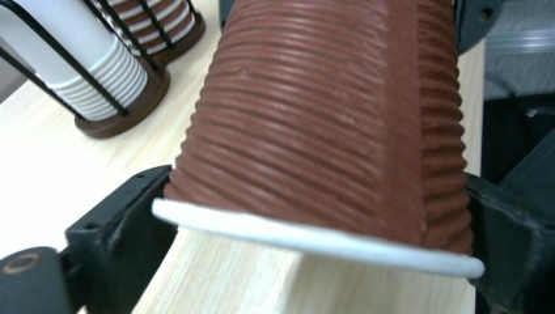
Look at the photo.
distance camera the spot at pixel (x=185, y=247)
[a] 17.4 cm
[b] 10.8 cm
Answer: a
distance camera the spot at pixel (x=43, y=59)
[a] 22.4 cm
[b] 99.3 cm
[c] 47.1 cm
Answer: a
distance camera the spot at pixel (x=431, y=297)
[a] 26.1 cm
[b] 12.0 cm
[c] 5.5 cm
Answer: b
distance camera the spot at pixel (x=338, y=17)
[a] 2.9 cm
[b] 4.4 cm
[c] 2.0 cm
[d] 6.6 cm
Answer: d
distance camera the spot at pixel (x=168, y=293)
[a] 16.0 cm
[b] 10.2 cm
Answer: a
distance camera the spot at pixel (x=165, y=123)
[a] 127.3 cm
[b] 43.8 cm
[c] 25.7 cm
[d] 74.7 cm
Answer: c
